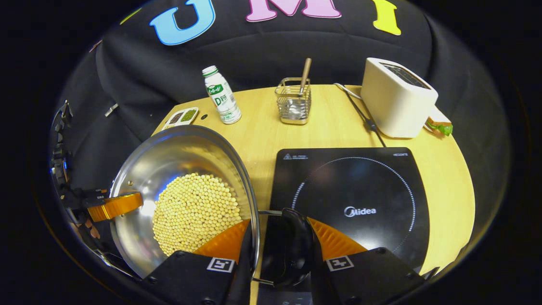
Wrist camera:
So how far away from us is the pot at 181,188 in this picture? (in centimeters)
The camera sees the pot at 181,188 at a depth of 21.0 centimeters.
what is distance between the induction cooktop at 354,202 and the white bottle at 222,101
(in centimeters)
The segment joining the induction cooktop at 354,202 and the white bottle at 222,101 has a length of 40.6 centimeters.
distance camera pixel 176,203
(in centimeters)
The depth of pixel 176,203 is 19.5 centimeters.
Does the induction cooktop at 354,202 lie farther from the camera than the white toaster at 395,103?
no
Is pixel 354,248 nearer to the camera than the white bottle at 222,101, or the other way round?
Between the white bottle at 222,101 and pixel 354,248, the lens is nearest to pixel 354,248.
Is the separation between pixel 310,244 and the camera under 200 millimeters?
yes
